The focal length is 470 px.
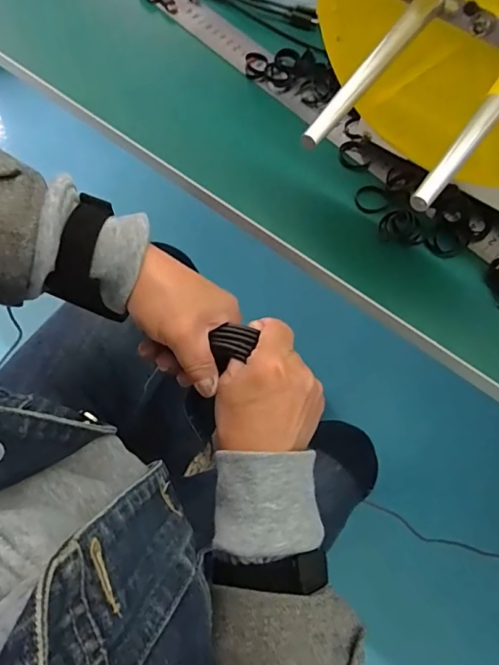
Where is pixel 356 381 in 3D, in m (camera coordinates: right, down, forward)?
(0.237, 0.109, 1.037)

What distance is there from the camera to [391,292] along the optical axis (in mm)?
379

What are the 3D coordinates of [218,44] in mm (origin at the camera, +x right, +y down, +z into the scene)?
(-30, -281, 457)

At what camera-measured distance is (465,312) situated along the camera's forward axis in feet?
1.202

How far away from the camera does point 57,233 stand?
0.920ft

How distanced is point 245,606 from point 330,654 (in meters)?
0.052

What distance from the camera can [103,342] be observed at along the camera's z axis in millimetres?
491

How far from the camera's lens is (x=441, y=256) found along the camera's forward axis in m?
0.373

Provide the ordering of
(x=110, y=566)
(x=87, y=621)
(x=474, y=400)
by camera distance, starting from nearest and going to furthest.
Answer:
(x=87, y=621) < (x=110, y=566) < (x=474, y=400)

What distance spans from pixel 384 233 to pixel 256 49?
0.752 ft

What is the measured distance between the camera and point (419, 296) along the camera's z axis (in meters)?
0.374

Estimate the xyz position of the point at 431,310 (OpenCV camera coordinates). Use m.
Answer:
(0.146, -0.018, 0.373)

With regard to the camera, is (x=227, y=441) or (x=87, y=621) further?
(x=227, y=441)

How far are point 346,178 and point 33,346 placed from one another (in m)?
0.354

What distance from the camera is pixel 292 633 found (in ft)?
0.811

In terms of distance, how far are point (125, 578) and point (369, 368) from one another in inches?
34.79

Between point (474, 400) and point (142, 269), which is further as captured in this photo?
point (474, 400)

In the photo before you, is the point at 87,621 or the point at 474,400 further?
the point at 474,400

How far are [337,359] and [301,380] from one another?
2.516 feet

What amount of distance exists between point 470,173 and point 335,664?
0.303 metres

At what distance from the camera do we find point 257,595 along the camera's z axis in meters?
0.260

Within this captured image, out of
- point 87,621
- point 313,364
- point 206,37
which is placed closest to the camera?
point 87,621

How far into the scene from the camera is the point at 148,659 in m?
0.188
